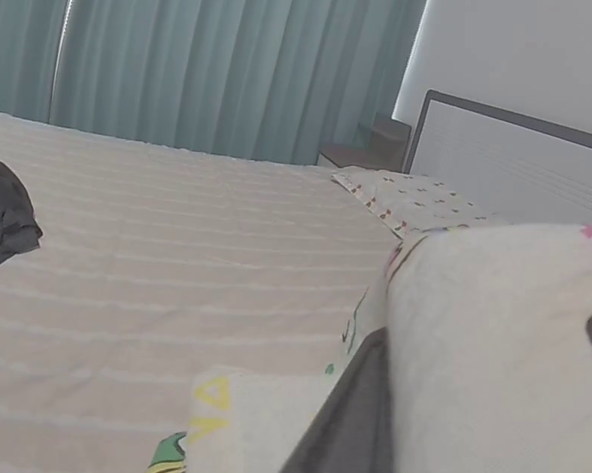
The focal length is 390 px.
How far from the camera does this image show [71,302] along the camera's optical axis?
0.619 metres

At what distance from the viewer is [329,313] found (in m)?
0.742

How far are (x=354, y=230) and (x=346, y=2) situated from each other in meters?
1.224

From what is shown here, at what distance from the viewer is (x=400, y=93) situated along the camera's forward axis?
1.910 metres

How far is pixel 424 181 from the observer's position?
1445mm

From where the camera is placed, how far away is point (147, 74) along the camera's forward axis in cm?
160.1

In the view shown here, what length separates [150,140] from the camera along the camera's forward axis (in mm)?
1738

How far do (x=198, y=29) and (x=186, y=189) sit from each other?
857 millimetres

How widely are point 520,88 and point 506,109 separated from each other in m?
0.095

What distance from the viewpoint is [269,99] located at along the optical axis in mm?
1804

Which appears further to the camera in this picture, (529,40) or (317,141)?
(317,141)

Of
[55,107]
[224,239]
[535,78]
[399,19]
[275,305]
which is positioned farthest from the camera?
[399,19]

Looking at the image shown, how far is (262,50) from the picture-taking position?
1.681 meters

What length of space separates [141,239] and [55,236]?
17.4 cm

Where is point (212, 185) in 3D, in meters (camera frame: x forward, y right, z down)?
(1.230, -0.261, -0.151)

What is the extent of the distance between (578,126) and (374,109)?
1195 mm

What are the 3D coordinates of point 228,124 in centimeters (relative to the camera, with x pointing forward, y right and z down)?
(180.9, -33.0, -50.9)

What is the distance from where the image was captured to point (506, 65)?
1.208 meters

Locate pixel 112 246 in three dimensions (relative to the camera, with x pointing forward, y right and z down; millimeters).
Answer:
(793, -368, 31)

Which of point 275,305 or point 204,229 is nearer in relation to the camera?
point 275,305

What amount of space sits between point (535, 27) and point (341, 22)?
0.962 m

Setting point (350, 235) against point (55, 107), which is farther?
point (55, 107)

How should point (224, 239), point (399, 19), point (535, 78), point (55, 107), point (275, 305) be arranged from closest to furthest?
1. point (275, 305)
2. point (224, 239)
3. point (535, 78)
4. point (55, 107)
5. point (399, 19)
